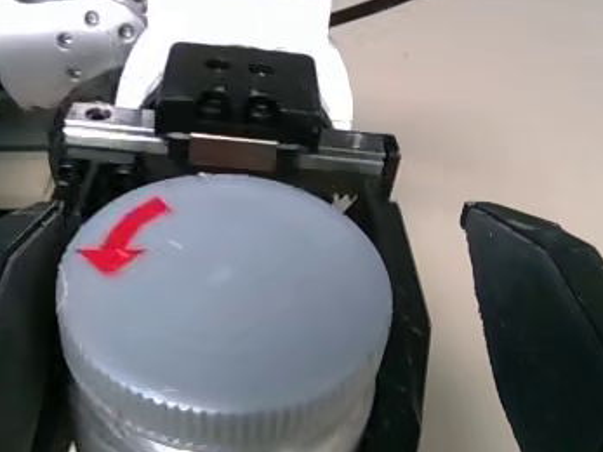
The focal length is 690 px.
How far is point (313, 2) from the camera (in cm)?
19.1
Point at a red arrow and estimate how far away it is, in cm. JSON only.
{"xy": [113, 252], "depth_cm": 10.7}
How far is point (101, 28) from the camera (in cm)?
23.5
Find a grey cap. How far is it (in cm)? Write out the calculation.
Pixel: (226, 322)
Edge pixels: (58, 312), (390, 312)
Size in the image = 390 − 58 = 332 px
Real size ≈ 4.8 cm
Distance = focal length × real size ÷ size in the image = 690 × 4.8 ÷ 332 = 10.0 cm
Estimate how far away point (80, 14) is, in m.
0.233
